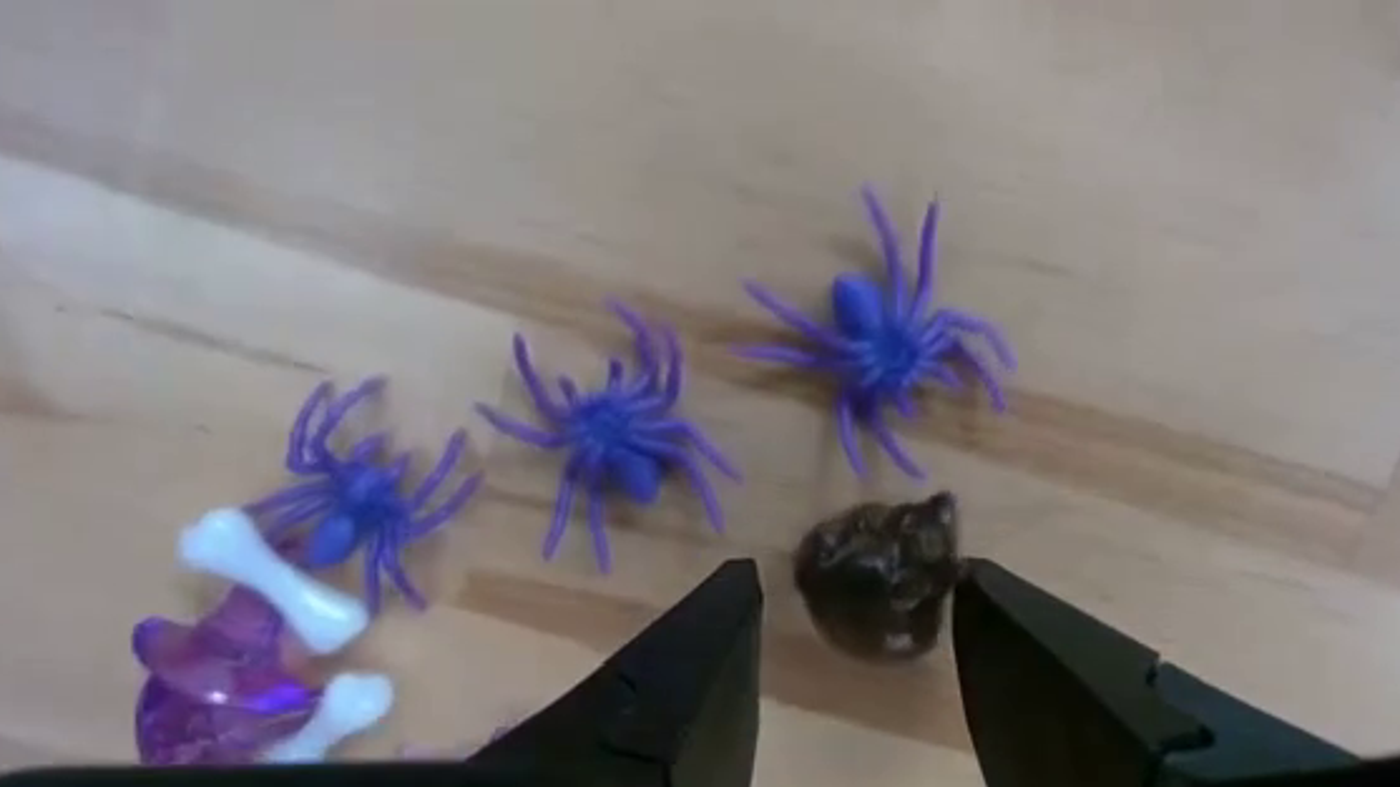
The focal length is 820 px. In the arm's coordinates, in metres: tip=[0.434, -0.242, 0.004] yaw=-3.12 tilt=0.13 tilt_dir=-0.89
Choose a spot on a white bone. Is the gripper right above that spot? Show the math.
White bone: at (227, 551)
Going straight down, the gripper lands at: (870, 589)
Gap right in the image ~ -0.087 m
Gap up in the image ~ 0.004 m
Image right, in the arm's axes = (cos(yaw), sin(yaw)) = (cos(-3.12), sin(-3.12)) = (-1.000, -0.022)
Image up, in the arm's axes = (-sin(yaw), cos(yaw)) = (0.022, -1.000)
Move = gap right * image right + gap up * image up = -0.087 * (-1.000, -0.022) + 0.004 * (0.022, -1.000) = (0.087, -0.002) m
Target = tip + move = (0.434, -0.242) + (0.087, -0.002) = (0.521, -0.244) m
Length of the move = sqrt(0.087**2 + (-0.002)**2) = 0.087 m
Lined up (within 0.02 m)? 0.087 >= 0.02, so no
